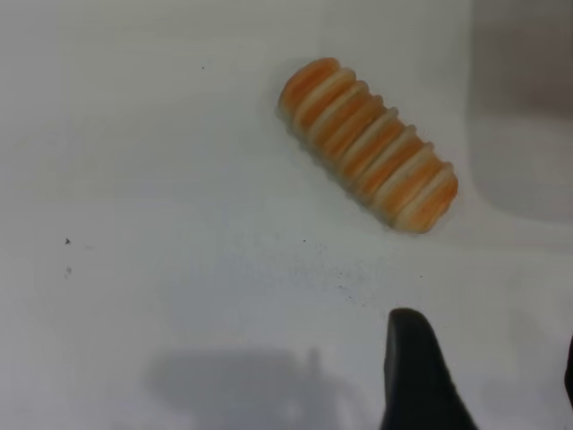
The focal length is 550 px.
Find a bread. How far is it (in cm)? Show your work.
Location: (377, 154)
Endpoints: (296, 73), (439, 216)
Apparent size = √((439 − 296)² + (216 − 73)²) = 202 px
Physical size ≈ 13.0 cm
Depth = focal length × physical size / apparent size = 550 × 13.0 / 202 = 35.4 cm
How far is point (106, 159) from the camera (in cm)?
36.9
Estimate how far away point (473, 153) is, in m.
0.399
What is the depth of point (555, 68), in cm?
43.1
